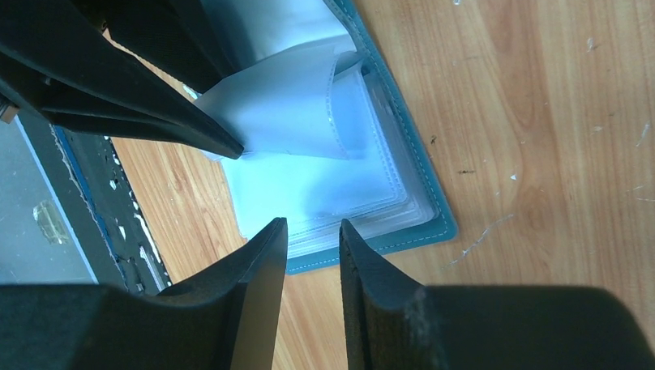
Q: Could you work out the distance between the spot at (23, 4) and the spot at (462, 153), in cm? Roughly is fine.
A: 14 cm.
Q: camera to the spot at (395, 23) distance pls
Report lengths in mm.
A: 136 mm.
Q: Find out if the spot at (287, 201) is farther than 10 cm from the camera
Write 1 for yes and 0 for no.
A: 1
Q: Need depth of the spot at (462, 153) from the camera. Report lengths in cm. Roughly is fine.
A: 14 cm.
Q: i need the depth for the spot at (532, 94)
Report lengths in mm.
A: 123 mm.
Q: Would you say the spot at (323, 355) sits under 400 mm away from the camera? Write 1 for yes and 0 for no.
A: 1
